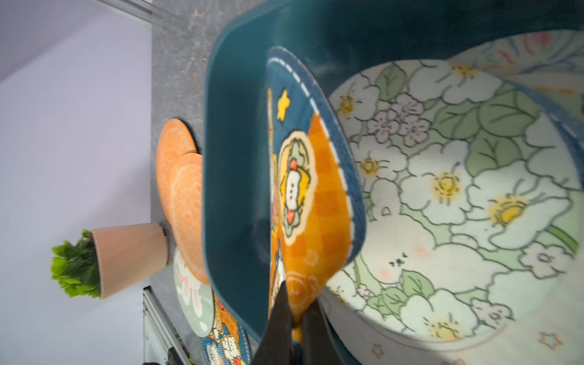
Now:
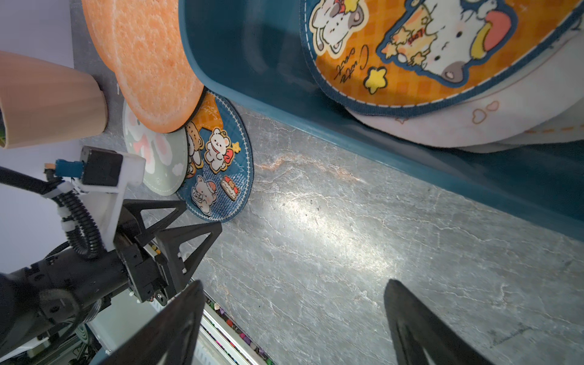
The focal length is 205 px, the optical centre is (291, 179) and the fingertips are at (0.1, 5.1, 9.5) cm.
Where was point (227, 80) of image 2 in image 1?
[232, 295]
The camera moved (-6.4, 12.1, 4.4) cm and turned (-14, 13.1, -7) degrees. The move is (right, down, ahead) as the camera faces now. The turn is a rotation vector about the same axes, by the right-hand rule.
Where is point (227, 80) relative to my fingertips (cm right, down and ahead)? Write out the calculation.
Same point in image 1: (232, 295)
Lens distortion: small, but non-square pixels can throw off triangulation
Estimated depth ≈ 16.2 cm
Right of the camera ≈ -5.1 cm
Down from the camera ≈ -7.3 cm
From the fingertips = (right, down, depth) - fingertips = (-5.1, -7.3, 16.2) - (0.1, 5.1, 9.5) = (-5.2, -12.4, 6.7) cm
If I closed now, would that point be between the fingertips? no
